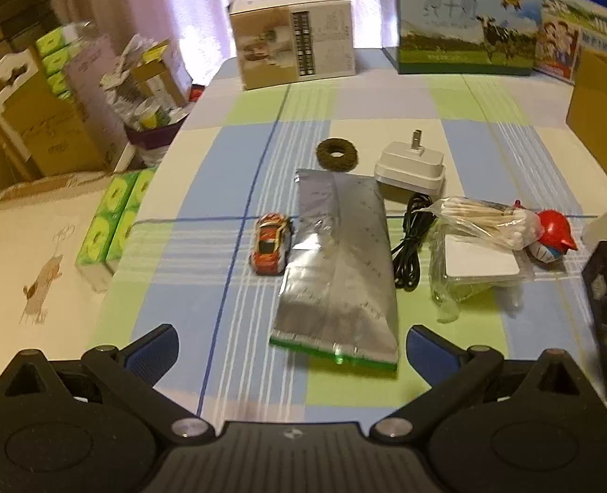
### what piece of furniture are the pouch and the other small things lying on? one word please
table

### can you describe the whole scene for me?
a black gripper with blue pads reaches over a table with a checked cloth in blue, green and white. a silver pouch lies in the middle, with a small toy car, a brown ring, a white plug, a black cable and some plastic-wrapped items around it. there are boxes at the back of the table and more boxes and packets off to the left.

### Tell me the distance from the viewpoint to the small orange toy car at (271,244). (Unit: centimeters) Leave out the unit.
28.5

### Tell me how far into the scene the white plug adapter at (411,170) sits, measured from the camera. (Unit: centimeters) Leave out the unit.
30.1

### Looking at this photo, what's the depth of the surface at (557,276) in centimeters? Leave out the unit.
25.0

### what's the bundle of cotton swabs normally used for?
they're used for cleaning small areas or dabbing on things like ointment or makeup.

